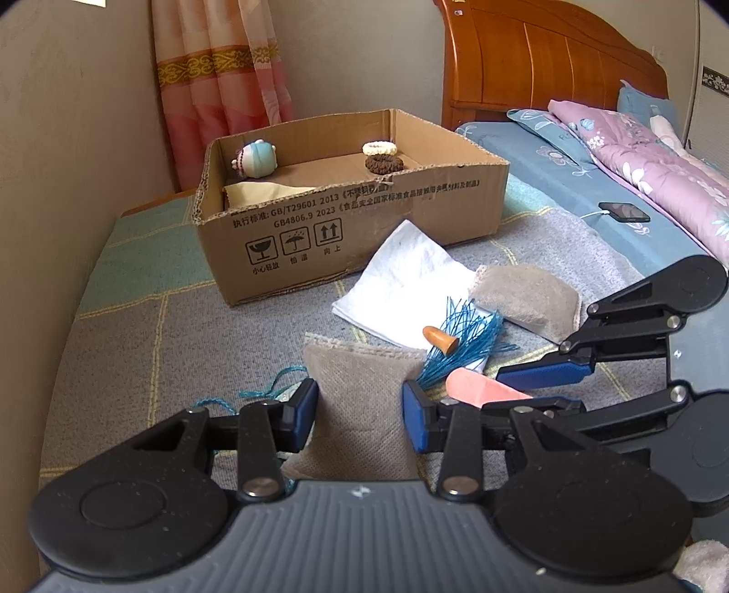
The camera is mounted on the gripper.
1. Depth check: is the point at (182, 181) in front of the point at (454, 392) from the camera's point of view?
no
2. Tell me how far into the scene the point at (521, 314) sits, measured from the camera.
about 21.3 cm
3. what is distance between the point at (217, 54) and the point at (521, 314)
about 80.3 cm
4. How far away from the viewer does the point at (450, 433) sit?
about 8.6 cm
5. I want to know how far the point at (217, 54) is from the camera.
about 56.2 cm
